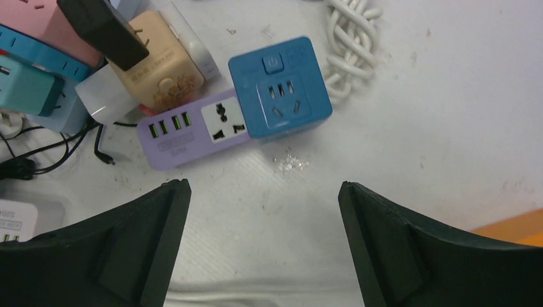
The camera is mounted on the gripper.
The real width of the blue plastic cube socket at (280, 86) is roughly 6 centimetres.
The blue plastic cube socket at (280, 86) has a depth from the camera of 19 centimetres.
